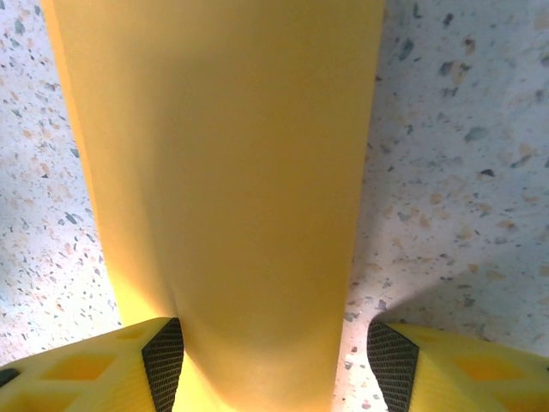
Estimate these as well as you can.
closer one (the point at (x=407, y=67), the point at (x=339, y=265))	The point at (x=407, y=67).
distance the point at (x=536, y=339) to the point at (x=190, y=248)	8.8 cm.
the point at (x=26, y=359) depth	6.7 cm.
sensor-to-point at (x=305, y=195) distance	7.8 cm.
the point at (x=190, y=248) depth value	9.6 cm.
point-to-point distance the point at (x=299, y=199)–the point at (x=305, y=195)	0.2 cm.
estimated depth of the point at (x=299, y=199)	7.9 cm.
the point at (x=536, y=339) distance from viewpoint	7.6 cm.
